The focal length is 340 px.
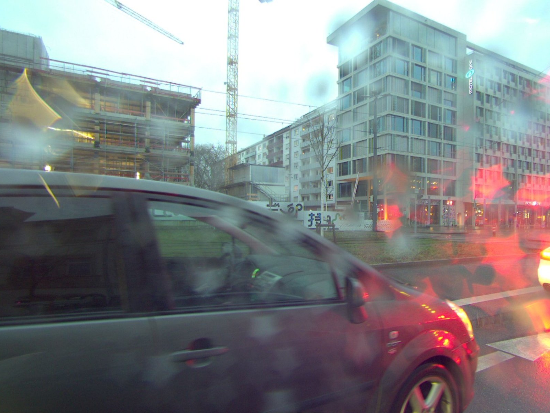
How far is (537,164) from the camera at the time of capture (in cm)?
7224

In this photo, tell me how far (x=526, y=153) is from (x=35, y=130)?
84965 millimetres

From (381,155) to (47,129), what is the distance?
46.3 m

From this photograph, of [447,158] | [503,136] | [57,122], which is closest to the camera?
[57,122]

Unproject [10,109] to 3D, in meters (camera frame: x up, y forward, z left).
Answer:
(9.70, 37.14, 27.33)

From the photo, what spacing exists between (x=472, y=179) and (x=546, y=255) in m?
65.1

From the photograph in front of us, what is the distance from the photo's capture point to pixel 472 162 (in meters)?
60.8

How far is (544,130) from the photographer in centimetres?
7264

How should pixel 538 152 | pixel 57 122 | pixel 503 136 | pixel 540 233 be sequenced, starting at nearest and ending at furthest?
pixel 540 233 < pixel 57 122 < pixel 503 136 < pixel 538 152

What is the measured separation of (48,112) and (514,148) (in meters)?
79.3

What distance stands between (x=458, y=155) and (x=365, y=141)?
752 inches

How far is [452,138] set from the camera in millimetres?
61722

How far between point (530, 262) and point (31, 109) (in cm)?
4568

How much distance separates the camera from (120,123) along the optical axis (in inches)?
1710

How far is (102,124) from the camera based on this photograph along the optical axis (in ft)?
131

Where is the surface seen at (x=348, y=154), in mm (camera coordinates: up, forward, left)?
(9472, 63389, -13960)

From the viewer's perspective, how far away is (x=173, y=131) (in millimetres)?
47696

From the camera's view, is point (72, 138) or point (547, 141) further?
point (547, 141)

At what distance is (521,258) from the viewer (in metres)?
5.63

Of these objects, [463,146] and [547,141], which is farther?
[547,141]

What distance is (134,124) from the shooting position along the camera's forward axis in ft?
133

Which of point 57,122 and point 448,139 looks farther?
point 448,139

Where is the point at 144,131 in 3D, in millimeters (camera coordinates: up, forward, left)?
(8754, 42655, 15895)
